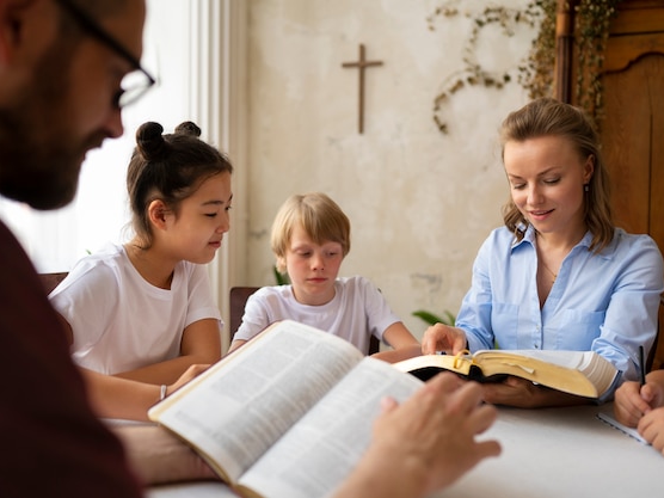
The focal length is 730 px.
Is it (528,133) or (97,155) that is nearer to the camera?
(528,133)

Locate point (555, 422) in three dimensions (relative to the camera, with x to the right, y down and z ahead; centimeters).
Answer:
(46, 35, 150)

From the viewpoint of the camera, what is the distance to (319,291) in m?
2.36

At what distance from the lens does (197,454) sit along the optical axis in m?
1.09

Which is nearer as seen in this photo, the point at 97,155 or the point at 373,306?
the point at 373,306

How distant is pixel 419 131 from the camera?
442 cm

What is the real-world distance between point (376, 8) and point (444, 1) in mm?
416

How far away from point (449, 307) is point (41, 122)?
3952 millimetres

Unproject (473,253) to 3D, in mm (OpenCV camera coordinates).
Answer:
(847, 29, 4384)

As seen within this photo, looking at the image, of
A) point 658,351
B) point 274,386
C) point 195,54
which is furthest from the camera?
point 195,54

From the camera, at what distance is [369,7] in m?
4.49

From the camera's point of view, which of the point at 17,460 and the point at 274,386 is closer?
the point at 17,460

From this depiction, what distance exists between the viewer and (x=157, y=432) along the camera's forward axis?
1135mm

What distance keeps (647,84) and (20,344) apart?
12.3 ft

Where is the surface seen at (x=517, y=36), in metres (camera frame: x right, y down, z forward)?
(1.07, -1.23, 4.24)

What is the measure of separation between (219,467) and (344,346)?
0.96ft

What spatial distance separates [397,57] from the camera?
445 cm

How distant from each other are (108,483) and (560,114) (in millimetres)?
1822

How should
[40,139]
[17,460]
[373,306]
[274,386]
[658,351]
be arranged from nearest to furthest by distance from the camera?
[17,460]
[40,139]
[274,386]
[373,306]
[658,351]

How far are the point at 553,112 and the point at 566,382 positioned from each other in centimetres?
90

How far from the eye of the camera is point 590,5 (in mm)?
3634

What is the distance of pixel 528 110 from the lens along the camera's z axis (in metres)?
2.08

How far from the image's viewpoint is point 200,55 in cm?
430
